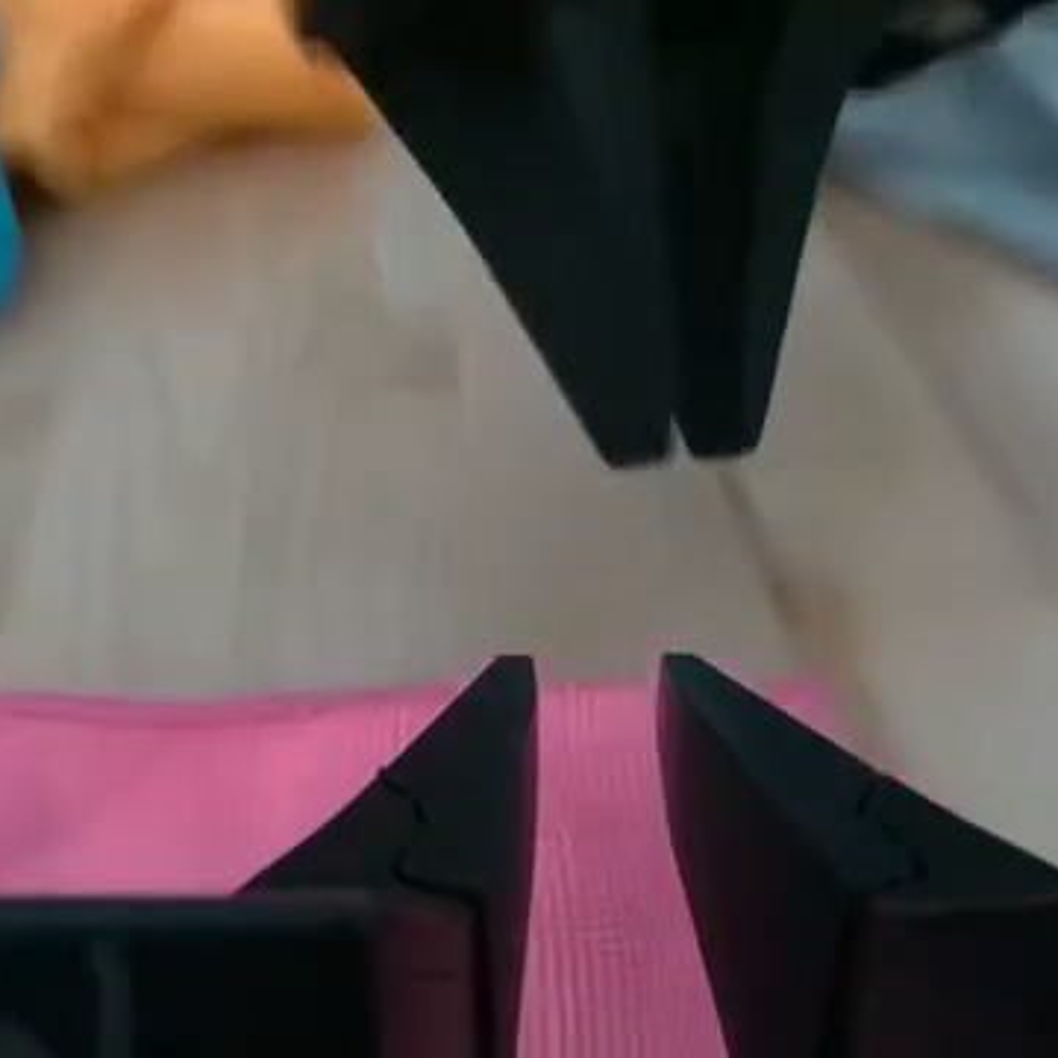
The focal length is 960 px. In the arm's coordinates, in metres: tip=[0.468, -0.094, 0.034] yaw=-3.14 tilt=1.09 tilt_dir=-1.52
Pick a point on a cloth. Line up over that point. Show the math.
Cloth: pixel (66, 794)
Where the gripper would land: (606, 855)
Gap right in the picture ≈ -0.087 m
Gap up in the picture ≈ 0.013 m
Picture right, in the arm's axes = (cos(yaw), sin(yaw)) = (cos(-3.14), sin(-3.14)) = (-1.000, -0.002)
Picture up, in the arm's axes = (-sin(yaw), cos(yaw)) = (0.002, -1.000)
Move = gap right × picture right + gap up × picture up = -0.087 × (-1.000, -0.002) + 0.013 × (0.002, -1.000) = (0.087, -0.013) m
Target = tip + move = (0.468, -0.094) + (0.087, -0.013) = (0.555, -0.107) m
Distance to move = √(0.087² + (-0.013)²) = 0.088 m
Lined up before the move (within 0.02 m)? 0.088 ≥ 0.02, so no
